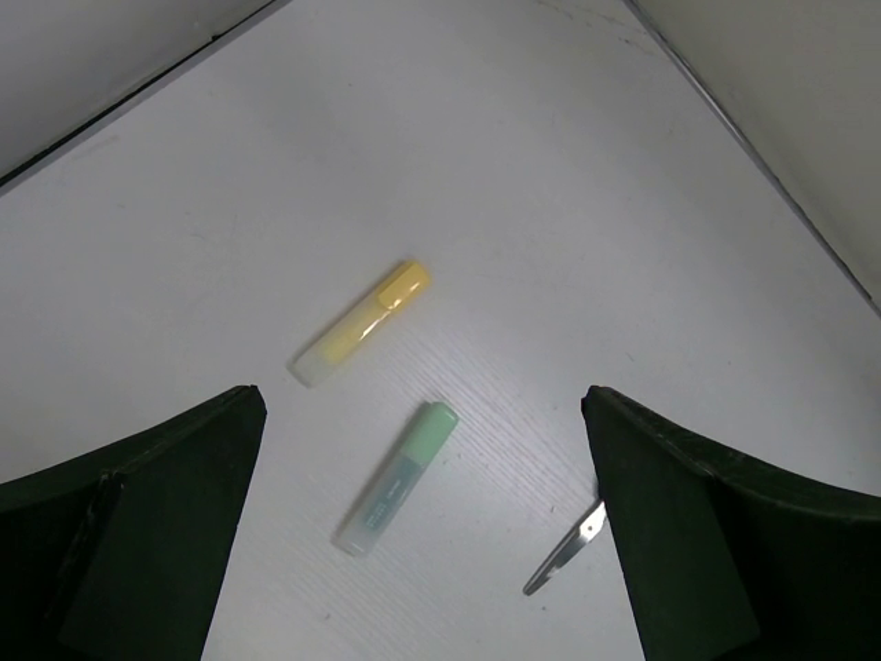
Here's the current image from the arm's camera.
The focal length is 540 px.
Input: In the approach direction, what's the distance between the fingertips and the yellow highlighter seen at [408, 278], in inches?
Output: about 7.9 inches
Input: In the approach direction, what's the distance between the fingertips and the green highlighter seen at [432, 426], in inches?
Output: about 4.4 inches
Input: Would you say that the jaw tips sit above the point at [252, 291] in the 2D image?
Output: no
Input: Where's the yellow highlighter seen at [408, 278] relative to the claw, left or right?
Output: left
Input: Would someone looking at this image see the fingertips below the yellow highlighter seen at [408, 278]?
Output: yes
